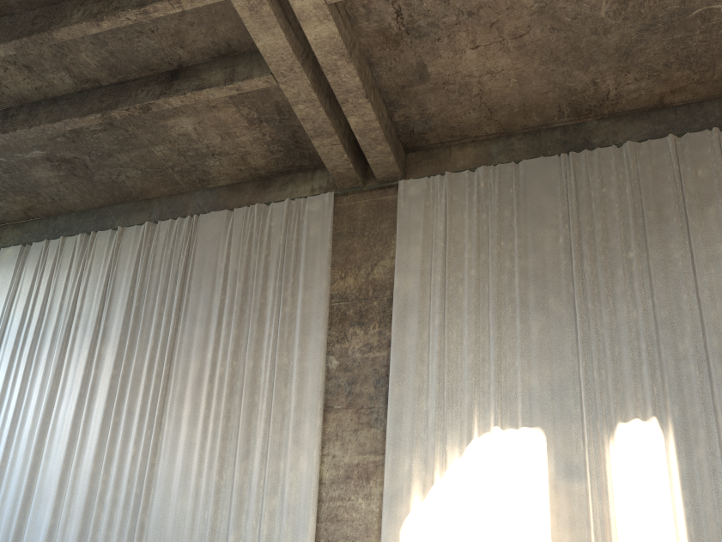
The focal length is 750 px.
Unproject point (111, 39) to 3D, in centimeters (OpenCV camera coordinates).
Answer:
(-343, -315, 1098)

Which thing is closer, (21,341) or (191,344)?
(191,344)

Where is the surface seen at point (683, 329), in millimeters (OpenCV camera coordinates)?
(4073, 731, 9386)

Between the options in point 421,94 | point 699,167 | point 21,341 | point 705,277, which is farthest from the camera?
point 21,341

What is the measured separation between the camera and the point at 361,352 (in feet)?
35.9

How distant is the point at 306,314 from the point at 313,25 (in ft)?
13.1

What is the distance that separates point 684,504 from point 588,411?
1554mm

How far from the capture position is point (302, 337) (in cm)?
1119

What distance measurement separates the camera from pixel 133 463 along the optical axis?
36.2 ft

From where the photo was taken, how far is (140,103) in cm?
1124

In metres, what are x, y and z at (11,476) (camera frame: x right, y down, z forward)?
(-5.47, 3.20, 11.66)

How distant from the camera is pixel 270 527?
32.1 feet

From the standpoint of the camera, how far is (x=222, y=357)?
11492 millimetres

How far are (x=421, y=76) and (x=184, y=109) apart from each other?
12.1 ft

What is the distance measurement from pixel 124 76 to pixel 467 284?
19.2ft

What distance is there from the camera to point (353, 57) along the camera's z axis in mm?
10422

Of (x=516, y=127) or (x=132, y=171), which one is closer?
(x=516, y=127)

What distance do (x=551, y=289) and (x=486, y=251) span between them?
1.18 m

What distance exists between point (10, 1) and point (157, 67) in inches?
77.0

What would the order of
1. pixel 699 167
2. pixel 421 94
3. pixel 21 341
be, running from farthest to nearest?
1. pixel 21 341
2. pixel 421 94
3. pixel 699 167

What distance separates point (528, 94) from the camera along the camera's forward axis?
1136cm

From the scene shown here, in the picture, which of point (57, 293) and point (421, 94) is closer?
point (421, 94)

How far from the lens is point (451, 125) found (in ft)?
39.4
